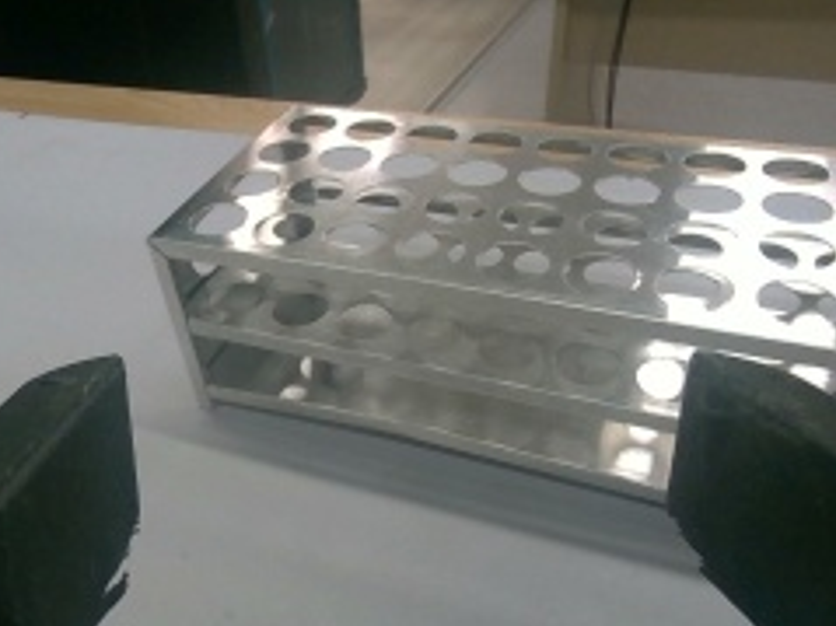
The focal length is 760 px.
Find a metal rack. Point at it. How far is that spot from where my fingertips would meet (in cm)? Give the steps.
Where the fingertips would meet: at (409, 453), depth ≈ 11.2 cm
Metal rack: at (662, 253), depth ≈ 20.3 cm
Ahead = object depth - fingertip depth = 20.3 - 11.2 = 9.1 cm
Right of the fingertips ≈ 7.5 cm
Down from the fingertips ≈ -4.8 cm
Straight-line distance = √(ahead² + right² + down²) = √(9.1² + 7.5² + (-4.8)²) = 12.7 cm
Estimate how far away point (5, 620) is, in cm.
6.8
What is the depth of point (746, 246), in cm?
20.3
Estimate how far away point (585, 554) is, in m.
0.223
